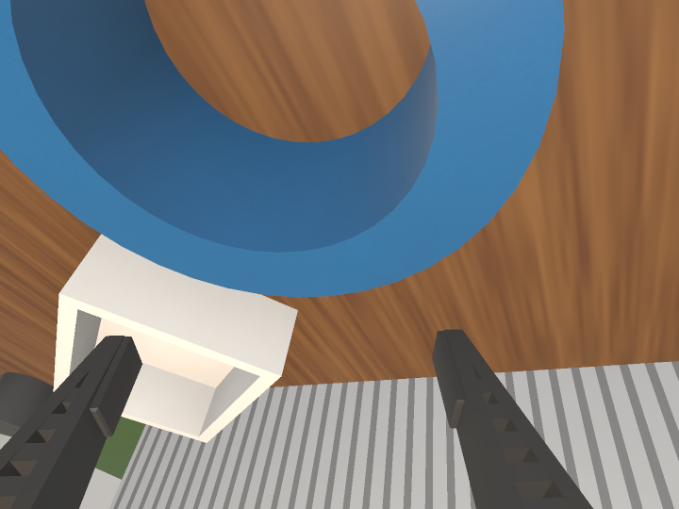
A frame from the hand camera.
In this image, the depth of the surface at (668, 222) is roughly 14.4 cm.
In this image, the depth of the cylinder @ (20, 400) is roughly 32.2 cm.
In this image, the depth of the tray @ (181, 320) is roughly 18.3 cm.
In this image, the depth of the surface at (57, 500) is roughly 7.7 cm.
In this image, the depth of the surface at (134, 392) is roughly 26.6 cm.
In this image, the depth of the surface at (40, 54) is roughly 8.4 cm.
